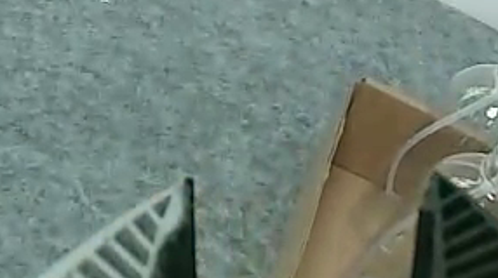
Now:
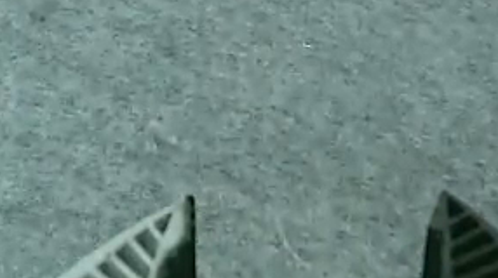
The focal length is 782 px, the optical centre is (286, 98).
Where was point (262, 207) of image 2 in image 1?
[59, 164]
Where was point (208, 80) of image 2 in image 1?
[1, 40]
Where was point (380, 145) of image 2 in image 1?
[179, 95]
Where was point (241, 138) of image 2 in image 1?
[37, 96]
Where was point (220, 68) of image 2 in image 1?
[14, 27]
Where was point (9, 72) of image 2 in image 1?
out of view
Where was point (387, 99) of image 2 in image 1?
[187, 51]
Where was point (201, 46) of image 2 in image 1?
out of view
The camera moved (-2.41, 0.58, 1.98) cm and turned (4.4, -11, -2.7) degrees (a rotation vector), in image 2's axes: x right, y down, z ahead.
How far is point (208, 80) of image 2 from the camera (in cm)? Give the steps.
Same point in image 1: (1, 40)
Lens distortion: small
Corrected for the turn = (1, 40) rotated by (-4.4, 11, 2.7) degrees = (164, 92)
Disparity in x = 164 - 208 = -44 px
Pixels from centre = 164 - 286 = -122 px
Depth = (focal length × move right - pixels from centre × move ahead) / disparity = (782 × (-2.41) - (-122) × 1.98) / (-44) = (-1884.62 - (-241.56)) / (-44) = -1643.06 / (-44) = 37.3 cm
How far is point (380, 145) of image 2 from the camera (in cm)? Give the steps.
Same point in image 1: (179, 95)
Lens distortion: small
Corrected for the turn = (179, 95) rotated by (-4.4, 11, 2.7) degrees = (329, 154)
Disparity in x = 329 - 380 = -51 px
Pixels from centre = 329 - 286 = 43 px
Depth = (focal length × move right - pixels from centre × move ahead) / disparity = (782 × (-2.41) - 43 × 1.98) / (-51) = (-1884.62 - 85.14) / (-51) = -1969.76 / (-51) = 38.6 cm
